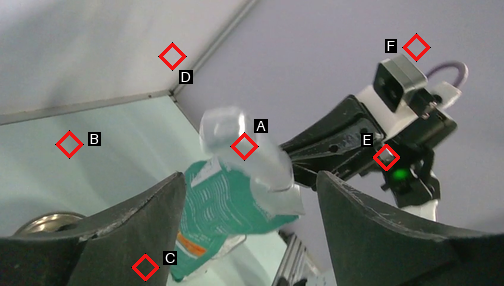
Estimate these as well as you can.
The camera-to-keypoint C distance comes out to 3.6 in.
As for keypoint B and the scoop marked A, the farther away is keypoint B.
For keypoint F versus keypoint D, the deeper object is keypoint D.
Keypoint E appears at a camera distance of 10.3 in.
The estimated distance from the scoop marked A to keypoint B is 23.7 in.
